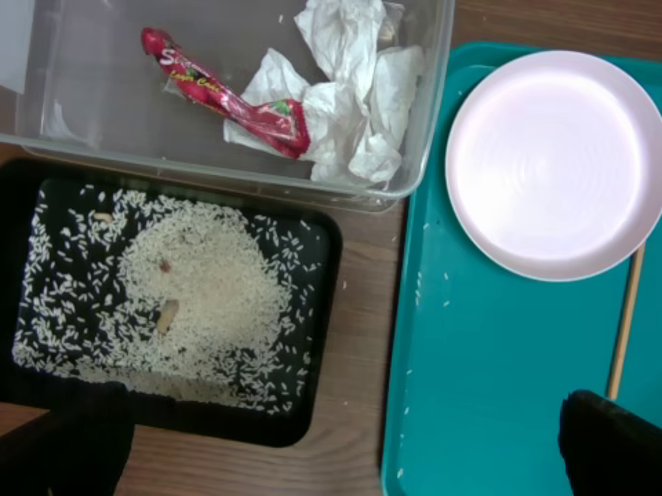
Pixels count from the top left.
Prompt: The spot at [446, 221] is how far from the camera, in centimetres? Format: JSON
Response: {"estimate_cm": 37.9}

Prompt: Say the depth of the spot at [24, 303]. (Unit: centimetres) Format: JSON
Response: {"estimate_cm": 38.3}

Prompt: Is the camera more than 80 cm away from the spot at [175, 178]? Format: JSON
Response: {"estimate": false}

